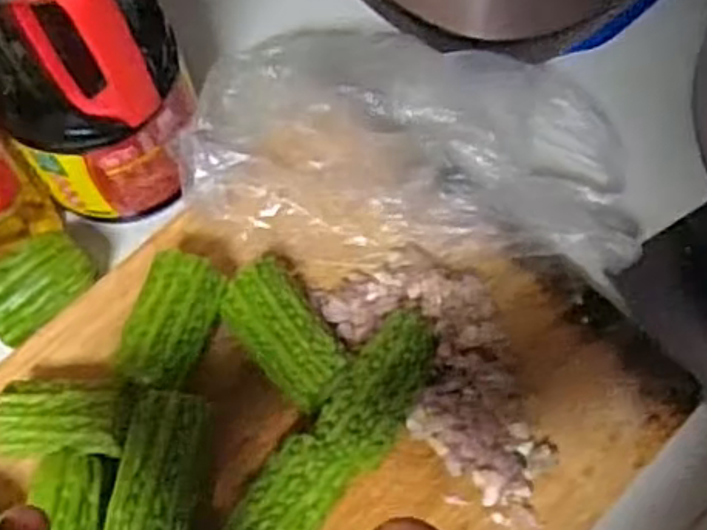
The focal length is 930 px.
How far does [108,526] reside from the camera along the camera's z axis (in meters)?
0.439

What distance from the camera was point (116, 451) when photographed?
45.5 centimetres

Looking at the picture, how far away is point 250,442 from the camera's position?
0.482m

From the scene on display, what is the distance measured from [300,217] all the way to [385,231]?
0.049 meters

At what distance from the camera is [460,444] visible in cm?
45.9

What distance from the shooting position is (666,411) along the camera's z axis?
476 mm

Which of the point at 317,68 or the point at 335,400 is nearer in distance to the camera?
the point at 335,400

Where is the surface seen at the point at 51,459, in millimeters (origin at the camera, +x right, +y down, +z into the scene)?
(-146, 94, 453)

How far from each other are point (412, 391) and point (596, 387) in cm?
10.5

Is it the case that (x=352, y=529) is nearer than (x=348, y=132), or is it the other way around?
(x=352, y=529)

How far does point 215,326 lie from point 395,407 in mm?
119

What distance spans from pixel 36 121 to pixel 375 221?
185mm

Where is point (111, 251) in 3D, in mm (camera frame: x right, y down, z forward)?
(-143, -8, 551)

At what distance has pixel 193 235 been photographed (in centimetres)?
52.6

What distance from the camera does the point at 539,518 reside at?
456 mm

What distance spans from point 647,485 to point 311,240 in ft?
0.721

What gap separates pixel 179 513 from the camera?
0.441 meters

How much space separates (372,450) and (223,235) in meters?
0.156

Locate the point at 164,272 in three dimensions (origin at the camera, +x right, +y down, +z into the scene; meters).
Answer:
(-0.096, 0.004, 0.475)

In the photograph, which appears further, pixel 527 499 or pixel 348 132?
pixel 348 132

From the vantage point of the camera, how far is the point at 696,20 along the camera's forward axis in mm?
564
